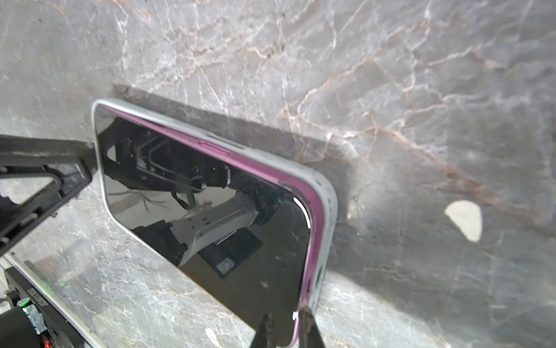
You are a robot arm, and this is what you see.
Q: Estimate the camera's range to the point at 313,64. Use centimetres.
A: 9.6
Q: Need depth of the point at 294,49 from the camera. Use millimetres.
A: 98
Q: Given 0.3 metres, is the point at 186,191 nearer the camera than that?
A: Yes.
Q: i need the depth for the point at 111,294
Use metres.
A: 0.244
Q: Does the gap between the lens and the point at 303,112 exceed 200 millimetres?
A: No.
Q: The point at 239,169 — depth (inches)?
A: 4.2
